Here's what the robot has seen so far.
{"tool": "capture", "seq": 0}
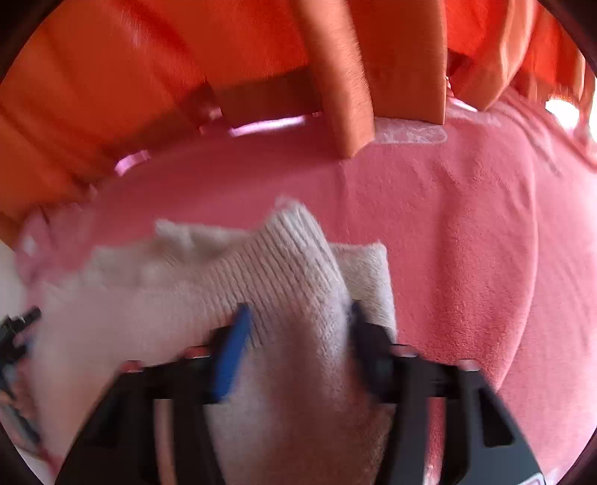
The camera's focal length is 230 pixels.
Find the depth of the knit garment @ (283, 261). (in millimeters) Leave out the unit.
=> 116
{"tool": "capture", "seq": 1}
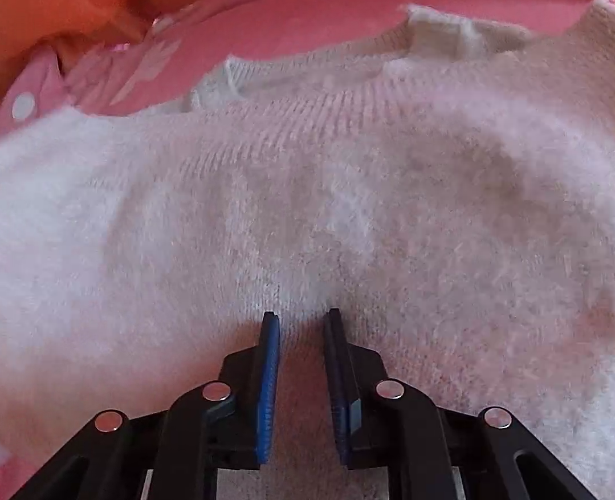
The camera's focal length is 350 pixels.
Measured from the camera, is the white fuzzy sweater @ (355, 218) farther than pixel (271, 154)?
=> no
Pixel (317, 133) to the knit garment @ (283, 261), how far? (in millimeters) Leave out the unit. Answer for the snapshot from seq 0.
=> 179
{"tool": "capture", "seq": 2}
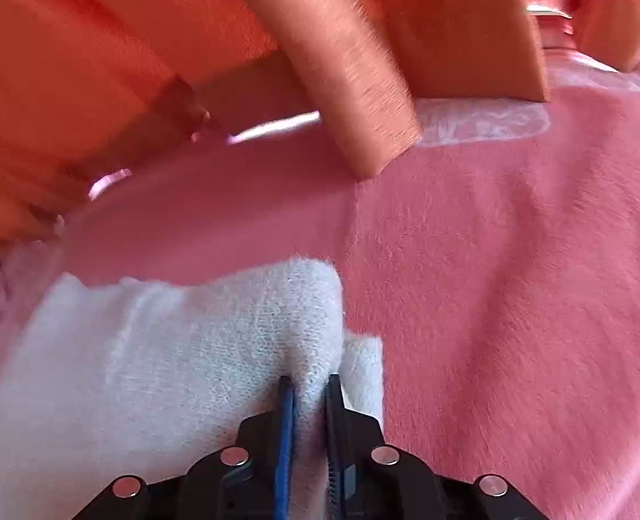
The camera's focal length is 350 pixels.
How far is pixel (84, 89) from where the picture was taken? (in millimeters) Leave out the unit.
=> 272
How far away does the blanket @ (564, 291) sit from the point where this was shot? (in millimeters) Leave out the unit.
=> 124
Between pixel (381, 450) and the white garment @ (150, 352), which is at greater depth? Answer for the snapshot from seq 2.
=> white garment @ (150, 352)
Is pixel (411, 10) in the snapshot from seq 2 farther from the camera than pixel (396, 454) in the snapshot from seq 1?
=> yes
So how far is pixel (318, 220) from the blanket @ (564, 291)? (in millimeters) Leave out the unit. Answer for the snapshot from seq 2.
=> 143
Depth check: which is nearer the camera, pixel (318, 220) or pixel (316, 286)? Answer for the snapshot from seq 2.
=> pixel (316, 286)
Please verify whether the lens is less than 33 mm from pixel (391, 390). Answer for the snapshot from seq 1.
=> no
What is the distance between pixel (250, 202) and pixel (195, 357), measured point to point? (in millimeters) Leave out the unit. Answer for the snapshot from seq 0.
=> 146
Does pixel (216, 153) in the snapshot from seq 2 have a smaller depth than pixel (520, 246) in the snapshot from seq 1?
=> no
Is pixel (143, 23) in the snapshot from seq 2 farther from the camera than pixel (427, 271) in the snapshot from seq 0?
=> yes
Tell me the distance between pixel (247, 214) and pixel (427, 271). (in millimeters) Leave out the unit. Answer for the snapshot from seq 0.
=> 144
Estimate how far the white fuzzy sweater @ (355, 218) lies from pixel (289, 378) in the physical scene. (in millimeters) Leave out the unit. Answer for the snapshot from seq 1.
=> 62
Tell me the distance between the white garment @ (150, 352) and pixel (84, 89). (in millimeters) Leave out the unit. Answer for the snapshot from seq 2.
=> 301
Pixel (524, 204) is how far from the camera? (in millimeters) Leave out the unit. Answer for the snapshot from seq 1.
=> 110
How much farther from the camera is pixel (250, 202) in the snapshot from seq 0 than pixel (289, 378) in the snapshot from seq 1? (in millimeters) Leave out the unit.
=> 85
